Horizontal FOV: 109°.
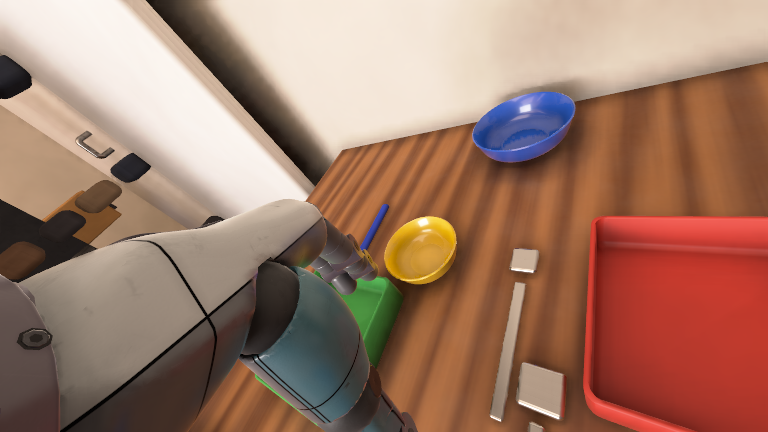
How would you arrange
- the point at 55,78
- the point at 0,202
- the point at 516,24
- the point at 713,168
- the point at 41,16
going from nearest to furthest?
the point at 713,168 < the point at 516,24 < the point at 41,16 < the point at 55,78 < the point at 0,202

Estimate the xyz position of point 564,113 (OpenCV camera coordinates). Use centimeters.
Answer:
(25.8, -14.6, 39.6)

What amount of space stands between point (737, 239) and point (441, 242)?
25.7cm

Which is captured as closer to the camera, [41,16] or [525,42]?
[525,42]

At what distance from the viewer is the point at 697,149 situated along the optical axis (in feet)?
0.982

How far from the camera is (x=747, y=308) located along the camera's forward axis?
0.203 meters

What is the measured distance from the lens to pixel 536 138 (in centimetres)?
42.1

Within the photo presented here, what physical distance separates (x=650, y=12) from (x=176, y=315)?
1.727ft

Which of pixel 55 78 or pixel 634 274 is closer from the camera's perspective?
pixel 634 274

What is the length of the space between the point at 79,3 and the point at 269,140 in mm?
383

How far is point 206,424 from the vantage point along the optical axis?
388 millimetres

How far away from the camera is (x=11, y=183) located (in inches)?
76.34

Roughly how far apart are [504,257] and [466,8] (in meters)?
0.359

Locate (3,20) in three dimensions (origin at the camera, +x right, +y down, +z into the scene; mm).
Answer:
(-919, -472, 671)

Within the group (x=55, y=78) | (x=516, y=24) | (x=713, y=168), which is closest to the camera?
(x=713, y=168)

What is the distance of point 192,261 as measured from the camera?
0.240 feet

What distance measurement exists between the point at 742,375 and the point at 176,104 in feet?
3.066

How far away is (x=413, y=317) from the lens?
0.337m

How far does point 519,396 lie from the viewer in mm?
233

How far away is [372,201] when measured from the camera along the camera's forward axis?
542 mm

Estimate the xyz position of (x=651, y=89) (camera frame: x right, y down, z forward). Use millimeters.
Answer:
(368, -174, 382)

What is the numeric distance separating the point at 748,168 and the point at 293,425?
0.540 m

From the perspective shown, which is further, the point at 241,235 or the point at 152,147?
the point at 152,147
